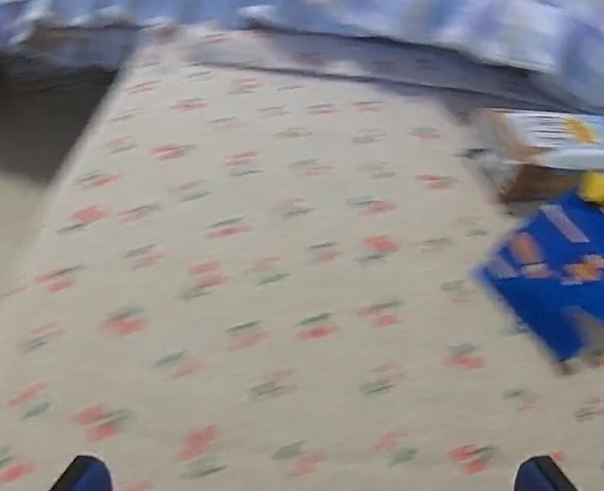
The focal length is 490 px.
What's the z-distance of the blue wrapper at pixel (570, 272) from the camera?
Approximately 0.207m
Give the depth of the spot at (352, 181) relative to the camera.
Approximately 0.266m
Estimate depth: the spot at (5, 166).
Approximately 0.694m
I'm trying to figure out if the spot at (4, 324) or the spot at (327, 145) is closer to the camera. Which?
The spot at (4, 324)
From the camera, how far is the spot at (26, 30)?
Approximately 0.379m
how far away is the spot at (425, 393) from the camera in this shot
Approximately 0.193m
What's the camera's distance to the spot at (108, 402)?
Approximately 0.177m
